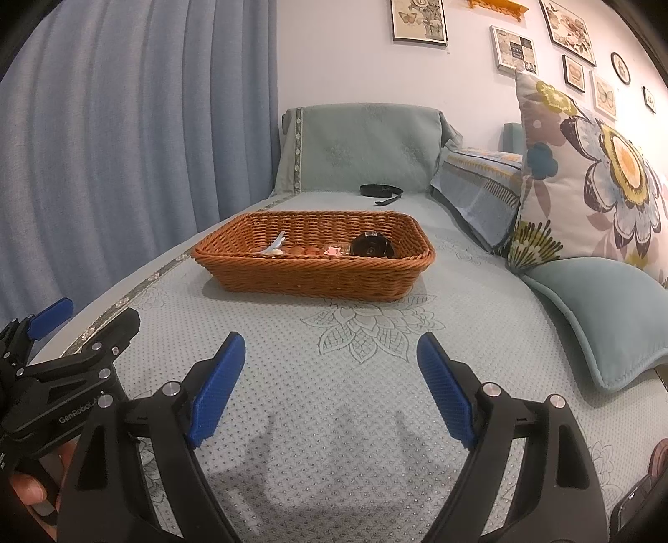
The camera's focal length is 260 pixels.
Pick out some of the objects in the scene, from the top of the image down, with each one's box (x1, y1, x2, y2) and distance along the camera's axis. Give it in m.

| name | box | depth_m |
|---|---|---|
| teal cushion | [501, 123, 526, 155] | 0.950 |
| black belt | [360, 184, 404, 206] | 1.031 |
| brown wicker basket | [192, 211, 435, 301] | 0.351 |
| black round object | [351, 231, 395, 258] | 0.329 |

